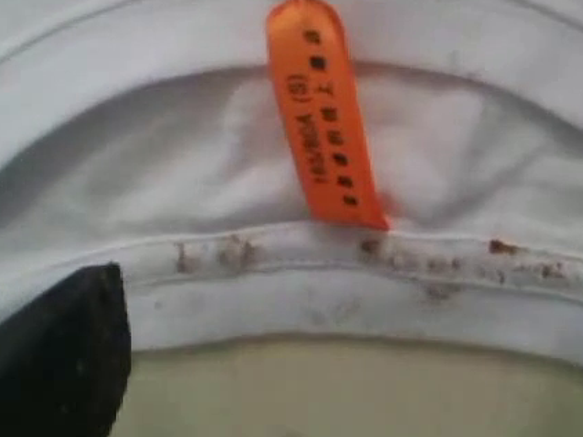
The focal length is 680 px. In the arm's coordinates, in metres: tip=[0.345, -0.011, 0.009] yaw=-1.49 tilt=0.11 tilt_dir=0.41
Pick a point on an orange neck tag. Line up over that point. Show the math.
Orange neck tag: pixel (321, 114)
Where the gripper would land: (360, 260)
Error right in the picture ≈ -0.007 m
Error up in the picture ≈ 0.033 m
Picture right, in the arm's axes = (cos(yaw), sin(yaw)) = (cos(-1.49), sin(-1.49)) = (0.081, -0.997)
Picture up, in the arm's axes = (-sin(yaw), cos(yaw)) = (0.997, 0.081)
Move = error right × picture right + error up × picture up = -0.007 × (0.081, -0.997) + 0.033 × (0.997, 0.081) = (0.032, 0.010) m
Target = tip + move = (0.345, -0.011) + (0.032, 0.010) = (0.377, -0.001) m
Length of the move = √(0.032² + 0.010²) = 0.034 m
Lined up before the move (within 0.02 m)? 0.034 ≥ 0.02, so no
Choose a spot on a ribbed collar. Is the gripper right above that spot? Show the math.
Ribbed collar: pixel (366, 275)
Where the gripper would land: (360, 260)
Error right in the picture ≈ 0.002 m
Error up in the picture ≈ -0.004 m
Picture right, in the arm's axes = (cos(yaw), sin(yaw)) = (cos(-1.49), sin(-1.49)) = (0.081, -0.997)
Picture up, in the arm's axes = (-sin(yaw), cos(yaw)) = (0.997, 0.081)
Move = error right × picture right + error up × picture up = 0.002 × (0.081, -0.997) + (-0.004) × (0.997, 0.081) = (-0.004, -0.002) m
Target = tip + move = (0.345, -0.011) + (-0.004, -0.002) = (0.341, -0.013) m
Length of the move = √((-0.004)² + (-0.002)²) = 0.004 m
Lined up (within 0.02 m)? 0.004 < 0.02, so yes
